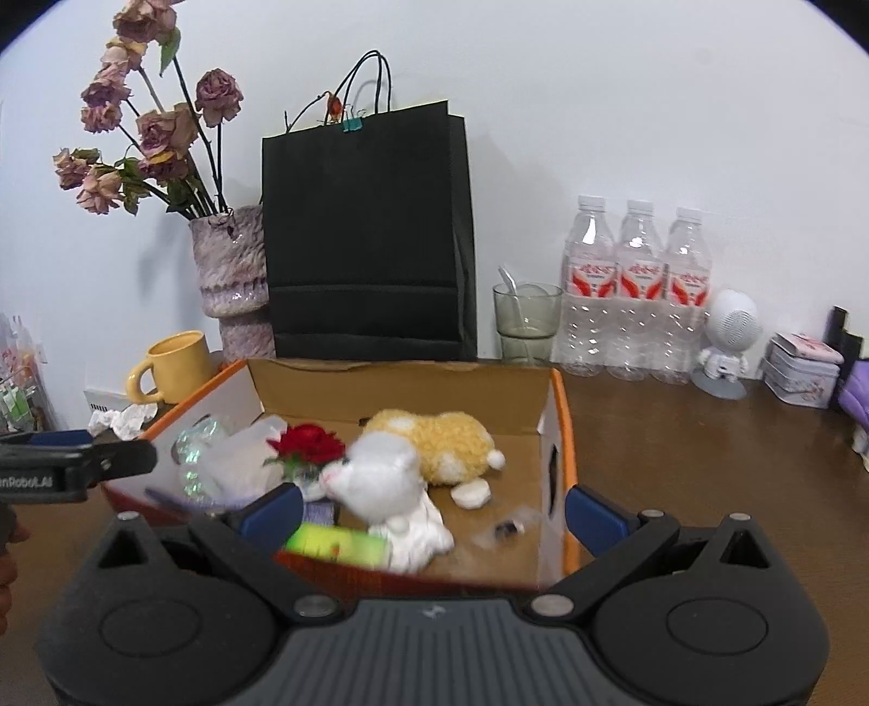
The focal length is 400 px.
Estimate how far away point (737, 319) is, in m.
0.391
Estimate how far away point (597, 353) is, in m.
0.489
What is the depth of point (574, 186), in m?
0.443
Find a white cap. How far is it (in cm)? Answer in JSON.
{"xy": [635, 207], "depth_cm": 40.7}
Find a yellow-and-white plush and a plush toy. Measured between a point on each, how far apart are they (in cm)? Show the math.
Yellow-and-white plush: at (457, 449), depth ≈ 29.6 cm
Plush toy: at (375, 481), depth ≈ 23.9 cm
Difference across the image ≈ 5.3 cm
Depth difference = 29.6 - 23.9 = 5.7 cm
Total distance = sqrt(difference across the image^2 + depth difference^2) = sqrt(5.3^2 + 5.7^2) = 7.8 cm
